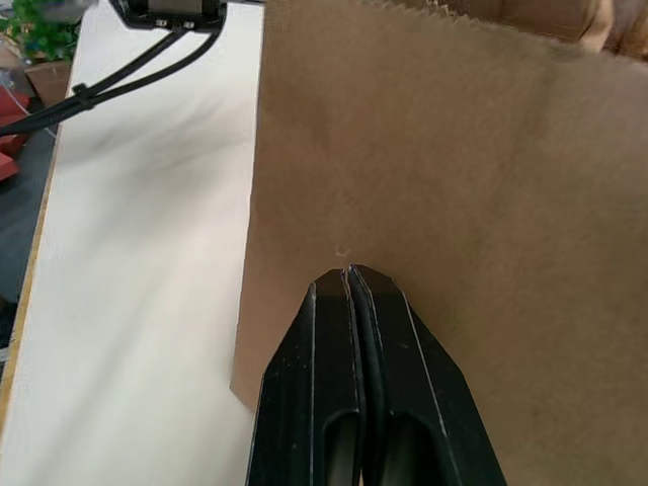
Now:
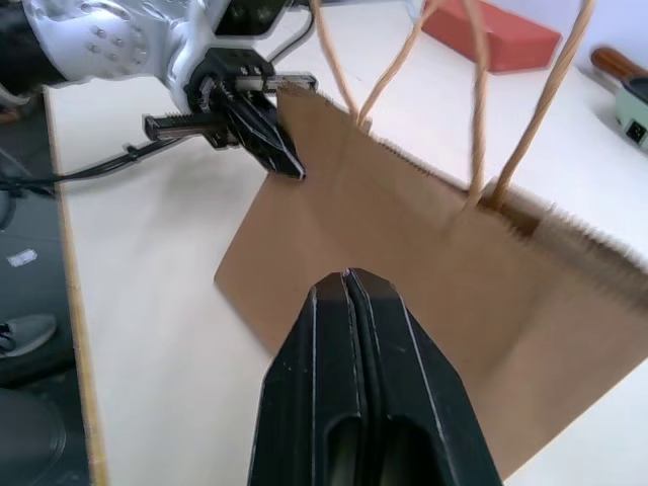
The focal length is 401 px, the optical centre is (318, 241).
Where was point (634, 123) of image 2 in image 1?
out of view
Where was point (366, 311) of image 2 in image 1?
on the gripper
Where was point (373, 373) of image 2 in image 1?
on the gripper
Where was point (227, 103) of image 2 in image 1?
moved
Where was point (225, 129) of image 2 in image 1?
moved
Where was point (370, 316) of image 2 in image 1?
on the gripper
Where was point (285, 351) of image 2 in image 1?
on the gripper
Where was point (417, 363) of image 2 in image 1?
on the gripper
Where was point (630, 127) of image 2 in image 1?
out of view
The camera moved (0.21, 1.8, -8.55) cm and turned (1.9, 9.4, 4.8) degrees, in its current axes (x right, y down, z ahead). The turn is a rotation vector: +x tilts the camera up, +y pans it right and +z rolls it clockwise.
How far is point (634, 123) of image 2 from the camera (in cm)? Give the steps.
In image 1: out of view, so can't triangulate
Depth ≈ 48.0 cm
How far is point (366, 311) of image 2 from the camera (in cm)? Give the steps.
In image 1: it moves with the camera, so can't triangulate
Depth ≈ 7.2 cm
